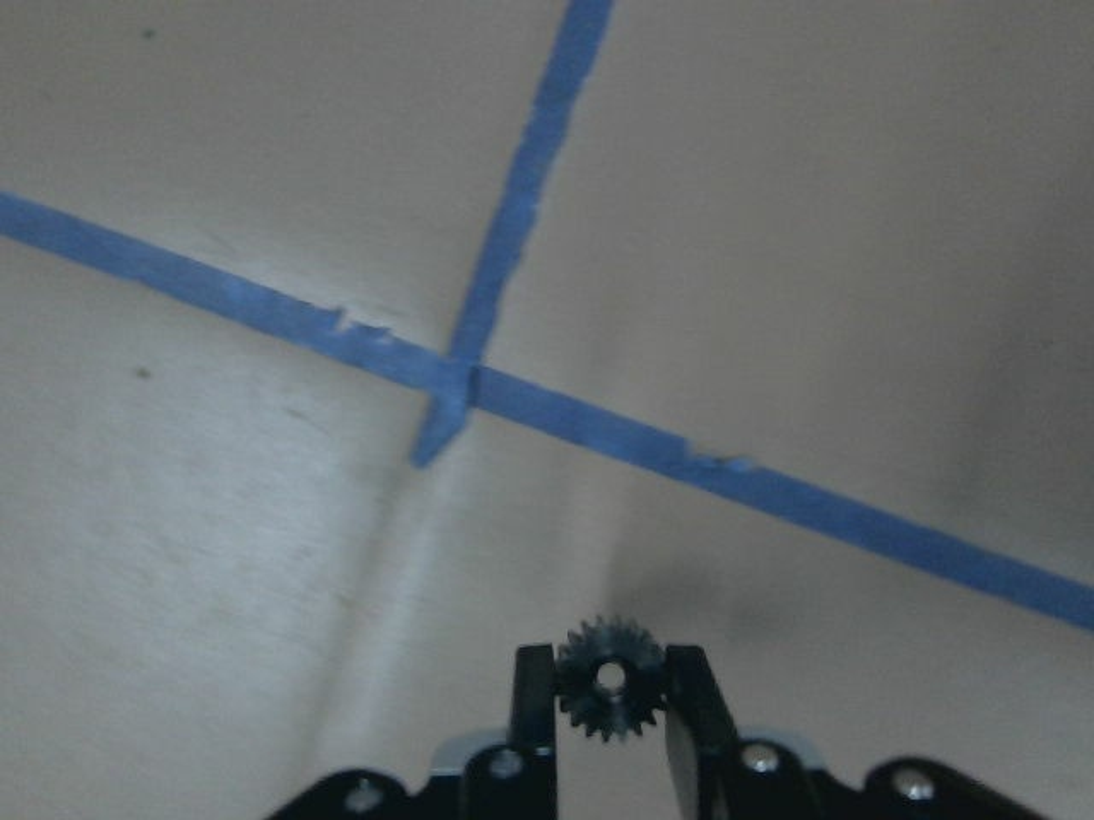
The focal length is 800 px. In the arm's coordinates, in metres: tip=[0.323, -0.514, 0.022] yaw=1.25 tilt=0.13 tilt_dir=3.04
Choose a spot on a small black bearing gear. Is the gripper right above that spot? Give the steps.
Small black bearing gear: at (609, 667)
Going straight down, the gripper lands at: (608, 695)
Gap right in the image: about 0.000 m
Gap up in the image: about 0.007 m
Image right, in the arm's axes = (cos(yaw), sin(yaw)) = (cos(1.25), sin(1.25)) = (0.315, 0.949)
Image up, in the arm's axes = (-sin(yaw), cos(yaw)) = (-0.949, 0.315)
Move = gap right * image right + gap up * image up = 0.000 * (0.315, 0.949) + 0.007 * (-0.949, 0.315) = (-0.007, 0.002) m
New position = tip + move = (0.323, -0.514) + (-0.007, 0.002) = (0.316, -0.512) m
Distance to move = sqrt((-0.007)^2 + 0.002^2) = 0.007 m
Lined up (within 0.02 m)? 0.007 < 0.02, so yes
